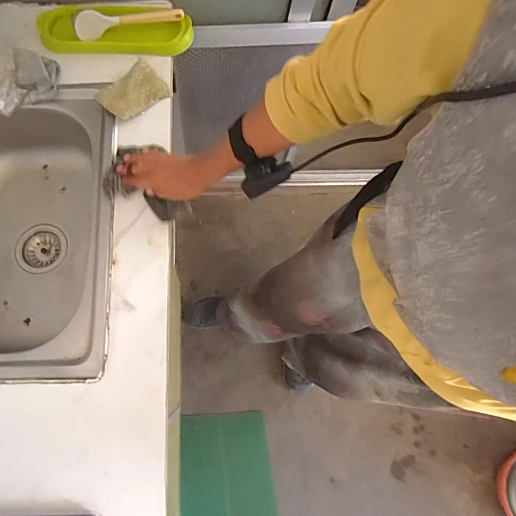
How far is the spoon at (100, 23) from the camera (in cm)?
67.0
